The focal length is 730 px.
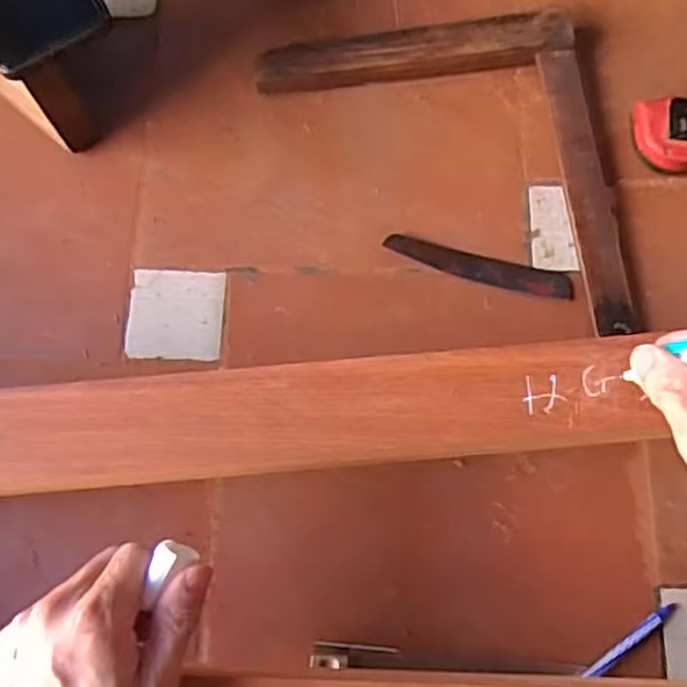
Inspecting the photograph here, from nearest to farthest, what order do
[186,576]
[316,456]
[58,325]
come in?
[186,576] → [316,456] → [58,325]

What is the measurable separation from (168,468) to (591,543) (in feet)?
0.939

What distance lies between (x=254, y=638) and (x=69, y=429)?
18.2 cm

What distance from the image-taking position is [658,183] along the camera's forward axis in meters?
0.583

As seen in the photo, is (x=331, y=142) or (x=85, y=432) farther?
(x=331, y=142)

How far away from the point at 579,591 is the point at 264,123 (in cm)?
42.8

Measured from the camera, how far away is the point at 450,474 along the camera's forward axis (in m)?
0.509

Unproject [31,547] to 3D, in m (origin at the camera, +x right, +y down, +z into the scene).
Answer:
(-0.211, 0.138, 0.491)

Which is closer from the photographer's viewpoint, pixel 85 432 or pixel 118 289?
pixel 85 432

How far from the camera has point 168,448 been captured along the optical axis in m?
0.420

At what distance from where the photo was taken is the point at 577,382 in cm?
42.3

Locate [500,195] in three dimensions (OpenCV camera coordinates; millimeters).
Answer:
(123, -116, 580)

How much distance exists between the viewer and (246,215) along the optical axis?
22.75 inches

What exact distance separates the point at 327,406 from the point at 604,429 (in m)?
0.158

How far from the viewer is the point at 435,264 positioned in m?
0.561

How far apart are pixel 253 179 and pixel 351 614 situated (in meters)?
0.338

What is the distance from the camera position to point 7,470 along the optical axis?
0.411 meters

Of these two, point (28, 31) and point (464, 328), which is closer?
point (28, 31)

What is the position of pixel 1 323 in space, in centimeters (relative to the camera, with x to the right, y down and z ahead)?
(-25.7, -1.5, 55.1)

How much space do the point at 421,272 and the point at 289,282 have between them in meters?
0.101

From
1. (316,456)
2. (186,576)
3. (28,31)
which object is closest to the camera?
(186,576)

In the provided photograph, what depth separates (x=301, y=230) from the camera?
572 mm

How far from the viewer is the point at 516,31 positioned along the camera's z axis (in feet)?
1.985
